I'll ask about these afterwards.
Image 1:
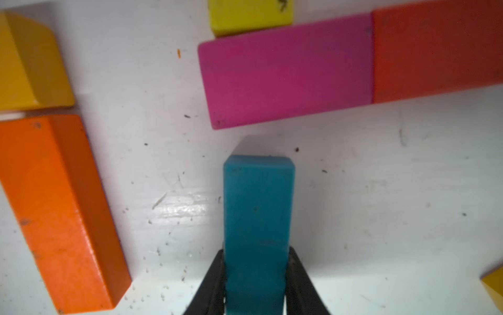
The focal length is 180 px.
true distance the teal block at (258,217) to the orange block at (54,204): 8 cm
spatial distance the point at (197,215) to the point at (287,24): 8 cm
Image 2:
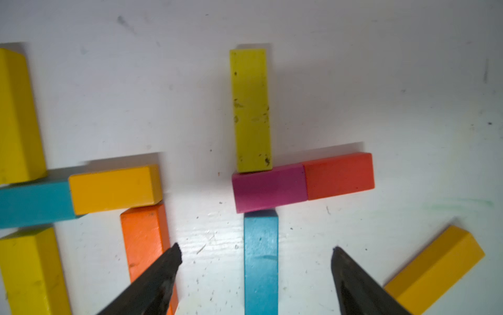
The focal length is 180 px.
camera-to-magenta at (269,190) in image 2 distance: 14 cm
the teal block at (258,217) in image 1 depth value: 7 cm
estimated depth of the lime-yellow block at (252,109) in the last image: 14 cm
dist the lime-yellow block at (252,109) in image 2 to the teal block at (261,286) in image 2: 14 cm
